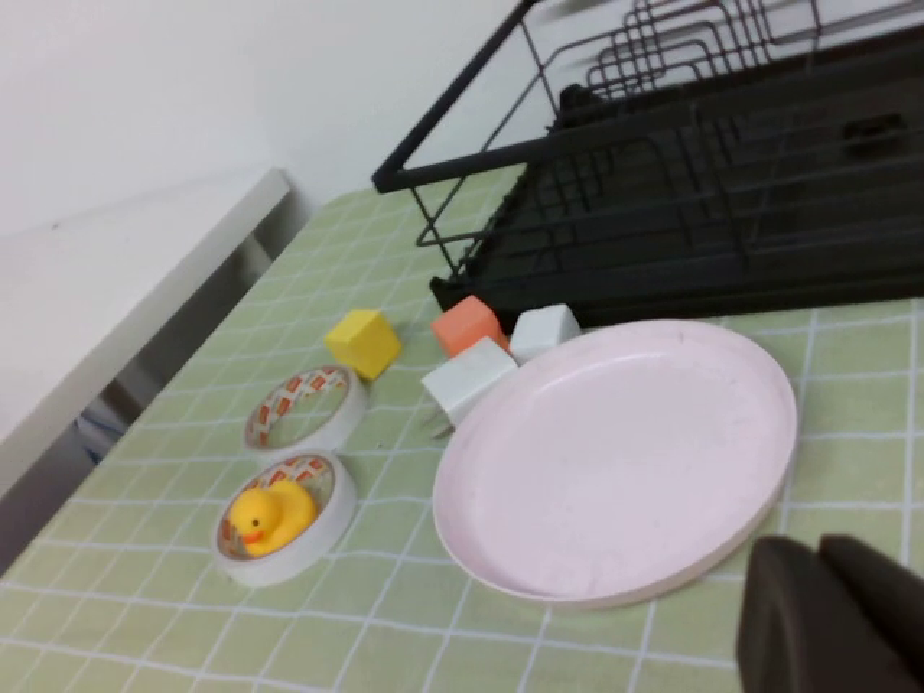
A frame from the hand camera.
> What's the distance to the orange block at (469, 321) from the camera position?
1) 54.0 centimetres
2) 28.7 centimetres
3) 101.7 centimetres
1) 54.0 centimetres
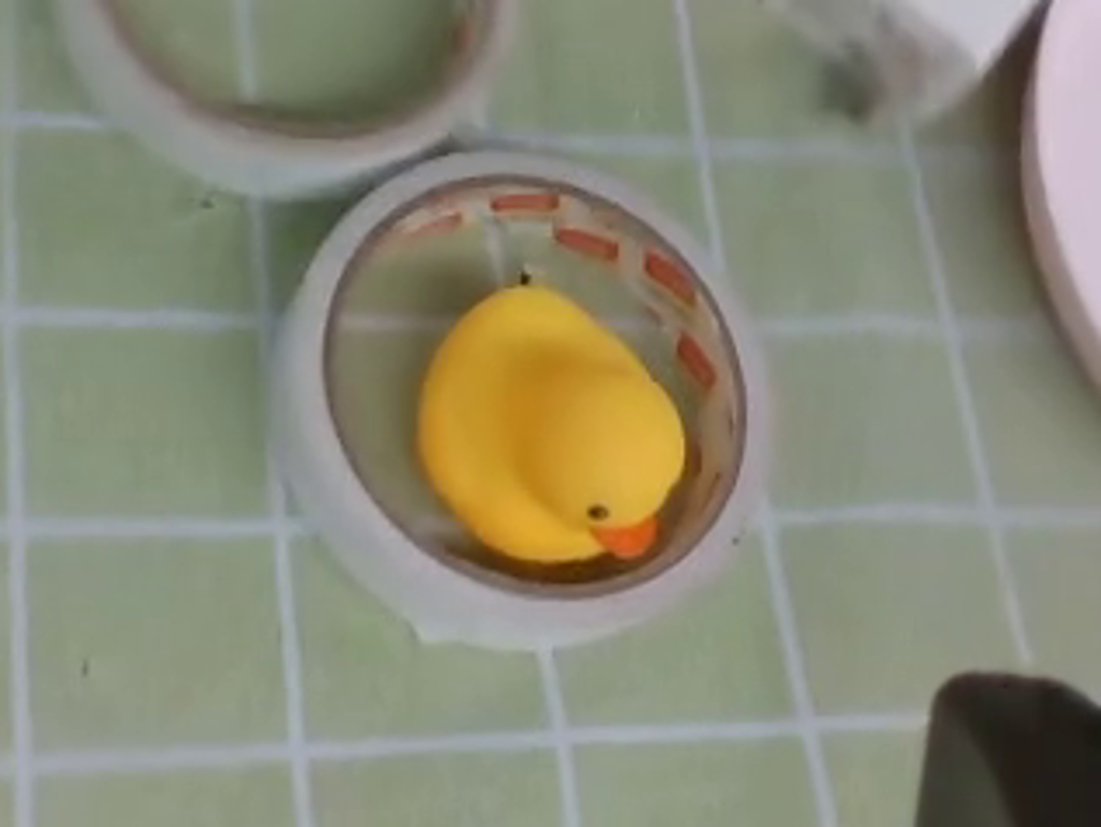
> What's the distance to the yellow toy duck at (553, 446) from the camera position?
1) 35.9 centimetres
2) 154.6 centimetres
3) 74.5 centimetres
1) 35.9 centimetres
